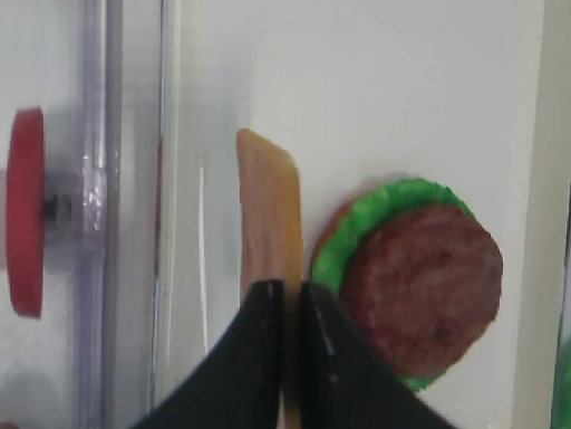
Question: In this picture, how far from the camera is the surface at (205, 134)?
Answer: 27.8 cm

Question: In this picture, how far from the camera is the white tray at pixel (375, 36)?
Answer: 30.5 cm

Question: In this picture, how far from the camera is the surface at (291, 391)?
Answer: 11.1 cm

